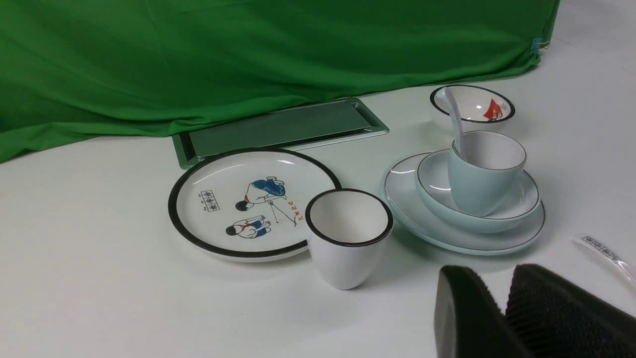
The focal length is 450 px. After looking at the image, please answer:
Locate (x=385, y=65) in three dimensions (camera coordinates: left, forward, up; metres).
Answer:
(-0.108, 0.737, 0.195)

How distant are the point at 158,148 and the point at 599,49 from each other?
2.978 ft

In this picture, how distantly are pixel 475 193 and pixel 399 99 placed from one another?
0.316m

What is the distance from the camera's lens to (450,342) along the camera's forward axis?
3.99 inches

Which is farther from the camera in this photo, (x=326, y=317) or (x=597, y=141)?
(x=597, y=141)

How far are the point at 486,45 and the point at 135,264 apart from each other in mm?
677

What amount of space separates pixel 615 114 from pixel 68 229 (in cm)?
79.3

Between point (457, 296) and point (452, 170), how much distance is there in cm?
38.3

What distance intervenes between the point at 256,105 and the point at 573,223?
437 mm

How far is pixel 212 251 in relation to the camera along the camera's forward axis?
1.372 ft

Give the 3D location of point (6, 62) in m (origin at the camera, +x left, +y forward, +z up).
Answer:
(0.369, 0.528, 0.144)

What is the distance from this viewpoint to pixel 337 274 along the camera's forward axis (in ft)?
1.283

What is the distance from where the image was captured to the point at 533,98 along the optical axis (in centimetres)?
75.7

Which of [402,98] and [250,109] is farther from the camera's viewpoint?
[402,98]

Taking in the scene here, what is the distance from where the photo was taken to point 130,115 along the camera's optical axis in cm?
60.5

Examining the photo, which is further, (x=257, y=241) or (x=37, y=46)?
(x=37, y=46)

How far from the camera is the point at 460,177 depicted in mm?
457

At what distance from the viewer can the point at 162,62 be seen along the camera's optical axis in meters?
0.593

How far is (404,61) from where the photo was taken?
29.46 inches

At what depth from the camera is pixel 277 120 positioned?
658 mm

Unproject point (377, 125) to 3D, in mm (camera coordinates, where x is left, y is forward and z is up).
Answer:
(-85, 661, 87)

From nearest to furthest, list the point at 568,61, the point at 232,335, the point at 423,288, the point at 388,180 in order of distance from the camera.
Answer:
the point at 232,335 → the point at 423,288 → the point at 388,180 → the point at 568,61

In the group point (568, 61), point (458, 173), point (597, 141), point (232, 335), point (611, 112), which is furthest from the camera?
point (568, 61)
